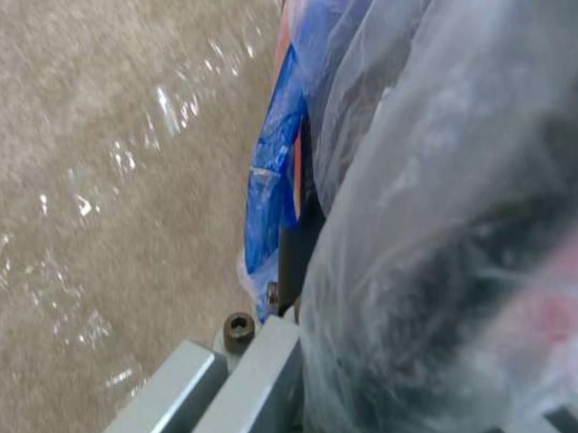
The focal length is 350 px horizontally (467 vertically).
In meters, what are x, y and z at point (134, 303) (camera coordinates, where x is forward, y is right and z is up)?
(0.357, -0.159, -0.067)

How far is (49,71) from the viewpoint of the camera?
0.364 meters

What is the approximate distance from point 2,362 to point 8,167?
0.471ft

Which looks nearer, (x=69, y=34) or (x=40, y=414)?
(x=40, y=414)

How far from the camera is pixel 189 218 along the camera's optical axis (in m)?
0.374

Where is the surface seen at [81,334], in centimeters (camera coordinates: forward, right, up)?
(34.6, -20.8, -8.9)

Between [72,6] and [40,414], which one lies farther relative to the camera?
[72,6]

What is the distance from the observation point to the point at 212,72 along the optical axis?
39.4cm

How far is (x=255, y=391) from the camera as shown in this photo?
69 millimetres

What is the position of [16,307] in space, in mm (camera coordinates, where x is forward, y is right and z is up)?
(338, -266, -67)

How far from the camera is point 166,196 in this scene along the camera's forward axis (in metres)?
0.373

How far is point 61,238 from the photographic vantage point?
0.351 meters

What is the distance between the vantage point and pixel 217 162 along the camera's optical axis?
0.385 metres

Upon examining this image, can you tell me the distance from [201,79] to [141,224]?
0.136 meters

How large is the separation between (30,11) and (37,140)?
106 mm

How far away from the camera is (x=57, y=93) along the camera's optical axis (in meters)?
0.363

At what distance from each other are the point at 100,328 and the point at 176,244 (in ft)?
0.316

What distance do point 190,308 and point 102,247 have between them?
0.331ft

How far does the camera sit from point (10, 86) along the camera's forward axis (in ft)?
1.167

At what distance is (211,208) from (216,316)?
88 mm
